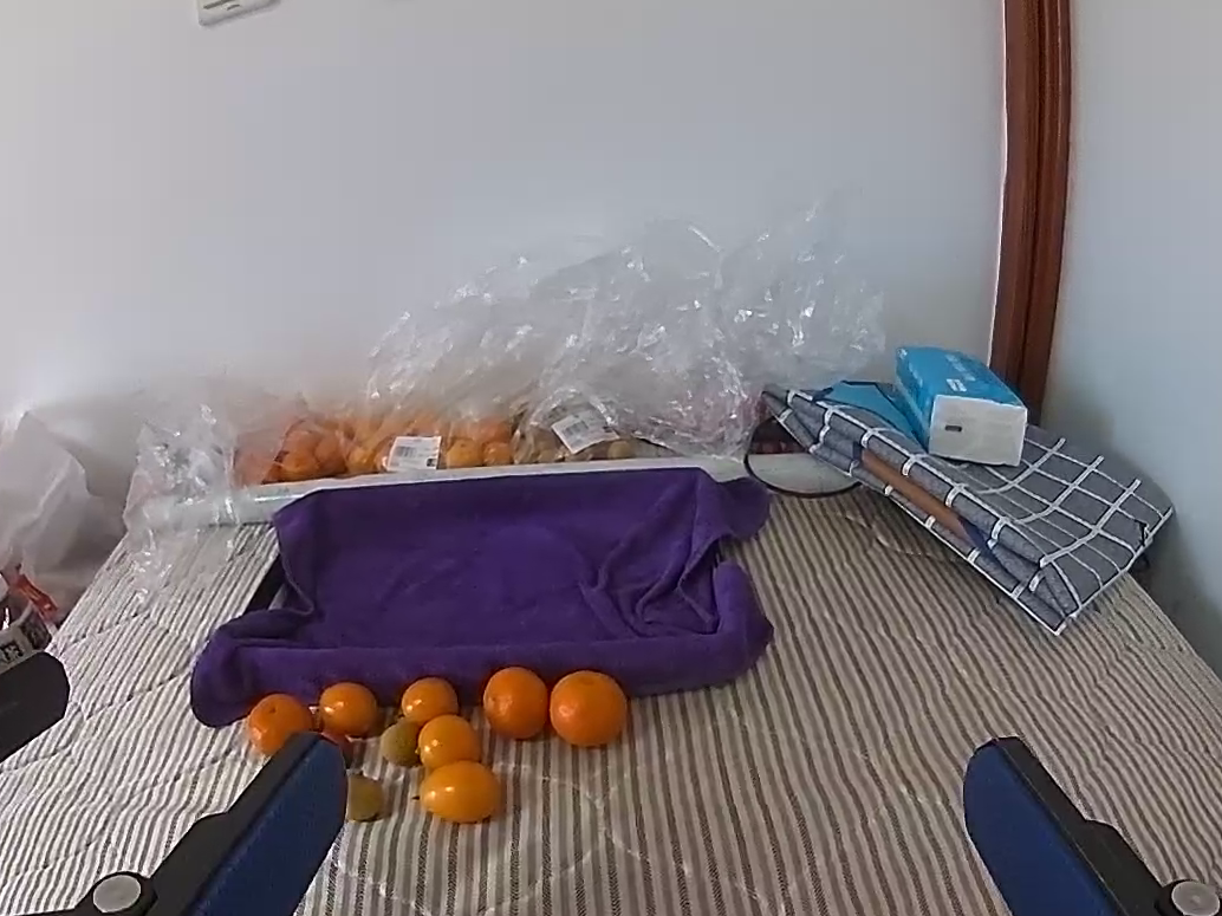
Q1. Given the purple towel at column 461, row 582, is the grey checked cloth at column 1058, row 523 left or right of it in the image?
A1. right

Q2. Which direction in the image, down or up, should the grey checked cloth at column 1058, row 523 be moved toward the big orange at column 585, row 705?
A2. down

Q3. which way does the big orange at column 585, row 705 need to move to get to the grey checked cloth at column 1058, row 523? left or right?
A3. right

Q4. Quick check: is the big orange at column 585, row 705 too wide for fingers that open to 0.02m?
A4. yes

